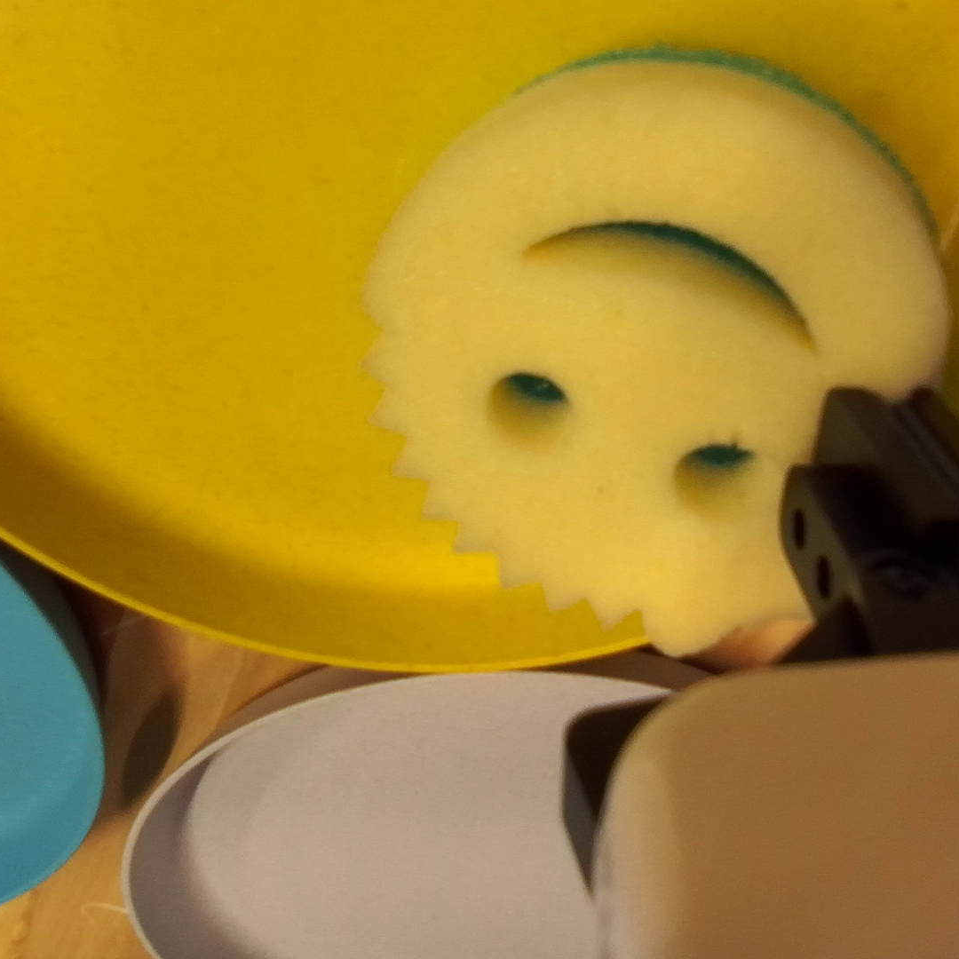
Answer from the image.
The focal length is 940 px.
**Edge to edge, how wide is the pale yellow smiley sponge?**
Approximately 7.7 cm.

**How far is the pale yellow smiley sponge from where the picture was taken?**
Approximately 15.6 cm.

